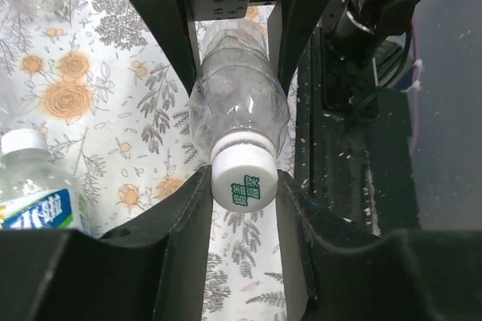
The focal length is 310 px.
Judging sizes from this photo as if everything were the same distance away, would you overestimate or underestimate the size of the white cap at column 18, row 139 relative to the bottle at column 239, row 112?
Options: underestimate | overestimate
underestimate
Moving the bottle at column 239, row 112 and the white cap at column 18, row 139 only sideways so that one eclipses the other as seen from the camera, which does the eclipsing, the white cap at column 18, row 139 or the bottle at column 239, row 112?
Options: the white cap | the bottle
the bottle
